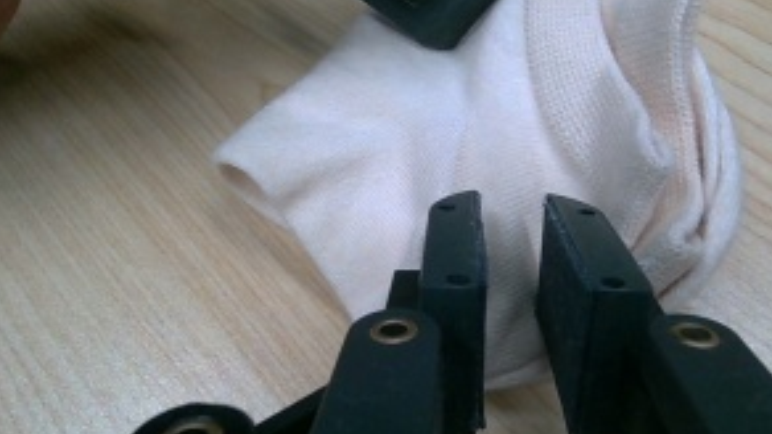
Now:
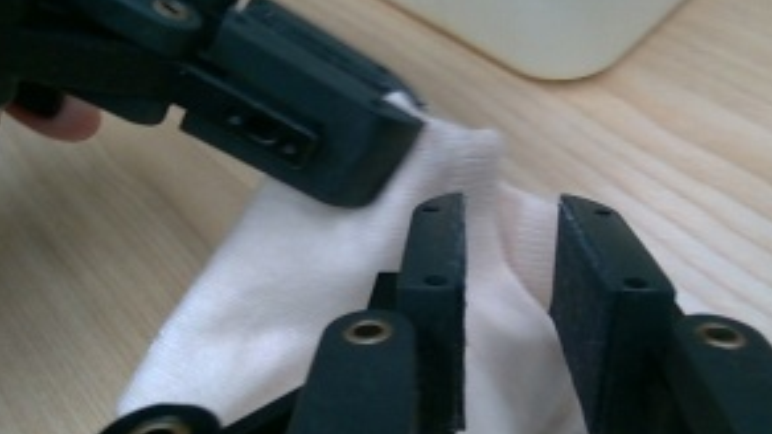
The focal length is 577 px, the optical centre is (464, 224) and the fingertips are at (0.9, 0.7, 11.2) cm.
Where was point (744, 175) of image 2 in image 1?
[767, 16]
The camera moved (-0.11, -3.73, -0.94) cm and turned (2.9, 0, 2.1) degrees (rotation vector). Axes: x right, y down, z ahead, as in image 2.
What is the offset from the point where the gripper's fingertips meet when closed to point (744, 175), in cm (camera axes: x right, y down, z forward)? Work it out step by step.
Match in image 1: (767, 16)
Lens distortion: small
Corrected for the turn = (767, 16) rotated by (-2.9, 0, -2.1) degrees = (755, 38)
Parallax in y = 38 - 175 = -137 px
Pixels from centre = 38 - 224 = -186 px
Depth = (focal length · move down - pixels from centre · move ahead) / parallax = (577 · (-3.73) - (-186) · (-0.94)) / (-137) = (-2152.21 - 174.84) / (-137) = -2327.05 / (-137) = 17.0 cm
Right of the camera = (x - centre x) · depth / focal length = (744 - 464) · 17.0 / 577 = 8.2 cm
Down from the camera = (y - centre y) · depth / focal length = (175 - 224) · 17.0 / 577 = -1.4 cm
Offset = (right, down, depth) - fingertips = (8.2, -1.4, 17.0) - (0.9, 0.7, 11.2) = (7.3, -2.1, 5.8) cm
Between the fingers? no
